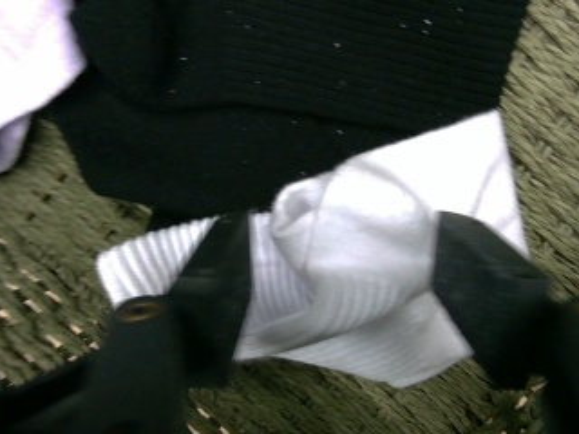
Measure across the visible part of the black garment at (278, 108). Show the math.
True size ≈ 15.2 cm
Endpoints: (53, 108), (489, 108)
Size in the image = 489 − 53 = 436 px
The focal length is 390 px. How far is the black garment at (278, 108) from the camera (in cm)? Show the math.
Depth = focal length × true size ÷ size in the image = 390 × 15.2 ÷ 436 = 13.6 cm
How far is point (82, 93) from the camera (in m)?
0.139
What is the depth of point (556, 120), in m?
0.139
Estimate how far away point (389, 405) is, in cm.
15.2
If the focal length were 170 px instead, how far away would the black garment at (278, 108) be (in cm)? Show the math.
Depth = focal length × true size ÷ size in the image = 170 × 15.2 ÷ 436 = 5.9 cm
